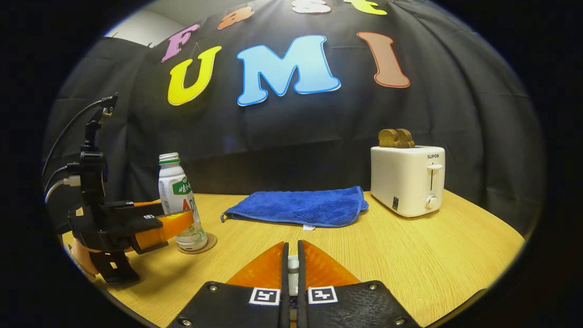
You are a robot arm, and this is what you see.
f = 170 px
What's the depth of the spot at pixel (x=202, y=193) in this frame (centimetres)? No need to be exact. Write numbers in words. Sixty-two centimetres
depth from camera for the spot at pixel (x=287, y=195)
Measure in centimetres. No need to be exact. Write numbers in words. Forty-six centimetres
I want the depth gap: how far behind the spot at pixel (x=182, y=238) is the spot at pixel (x=299, y=61) (centimetres)? No need to be exact. Write numbers in words. Twenty-seven centimetres
